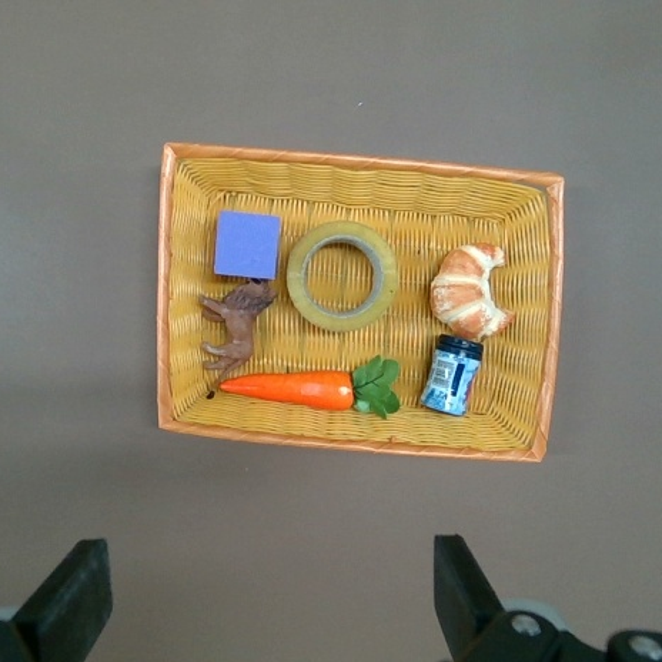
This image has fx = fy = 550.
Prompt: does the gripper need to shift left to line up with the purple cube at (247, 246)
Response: Yes.

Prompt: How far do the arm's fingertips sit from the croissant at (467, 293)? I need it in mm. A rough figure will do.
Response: From the fingertips, the distance to the croissant at (467, 293) comes to 440 mm.

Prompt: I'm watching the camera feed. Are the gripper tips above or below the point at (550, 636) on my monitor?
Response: The gripper tips appear above the point at (550, 636) in the image.

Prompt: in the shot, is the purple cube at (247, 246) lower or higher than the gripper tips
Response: The purple cube at (247, 246) is higher in the shot.

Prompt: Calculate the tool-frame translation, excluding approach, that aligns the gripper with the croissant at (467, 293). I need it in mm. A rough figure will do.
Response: To line the gripper up with the croissant at (467, 293) in its own frame, it should move 172 mm right and 66 mm up.

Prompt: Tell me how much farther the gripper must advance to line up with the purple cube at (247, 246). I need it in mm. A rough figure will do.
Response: Along the gripper's pointing direction, the purple cube at (247, 246) lies ahead of the fingertips by 384 mm.

